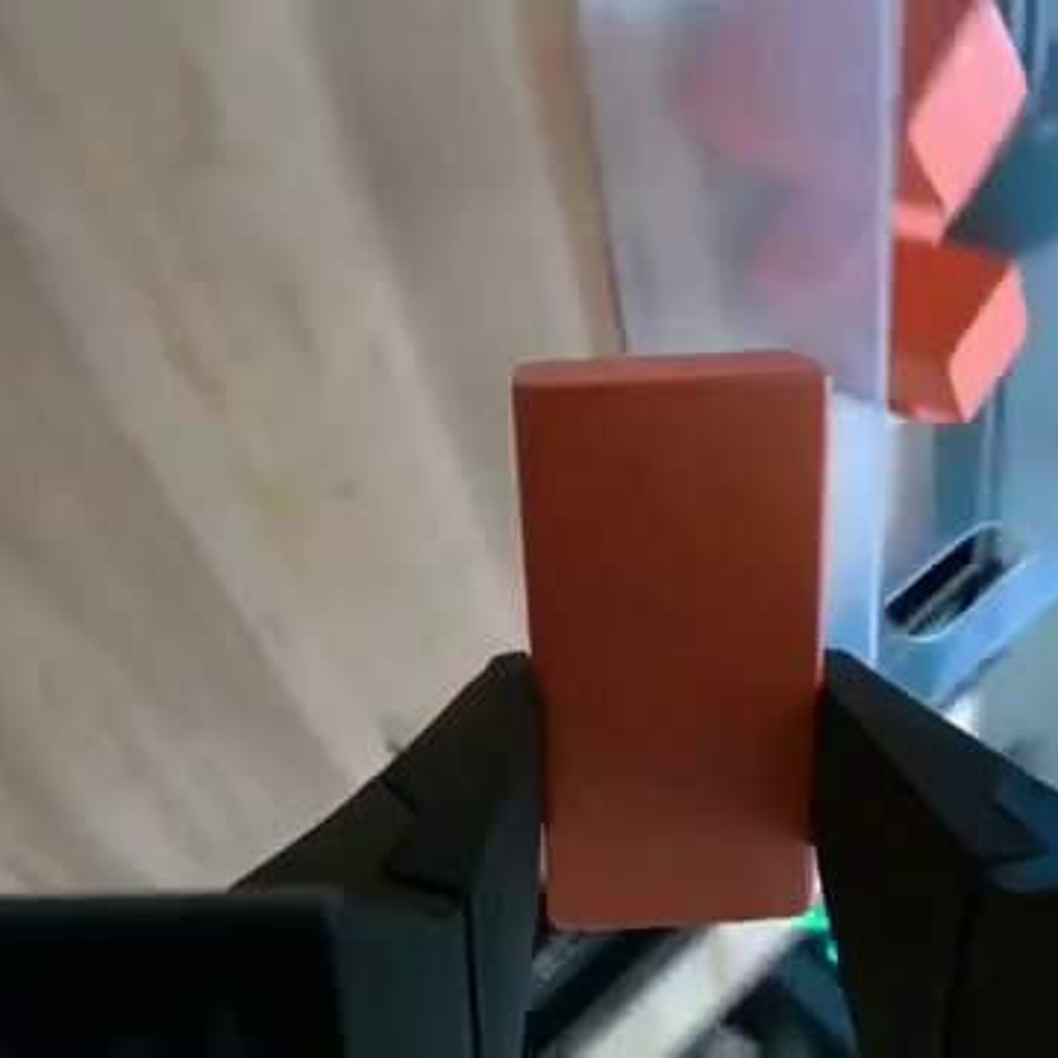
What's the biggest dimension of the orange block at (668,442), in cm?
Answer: Maybe 5.7 cm.
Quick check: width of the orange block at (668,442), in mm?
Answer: Around 27 mm, I'd say.
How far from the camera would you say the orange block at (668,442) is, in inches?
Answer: Maybe 3.4 in.
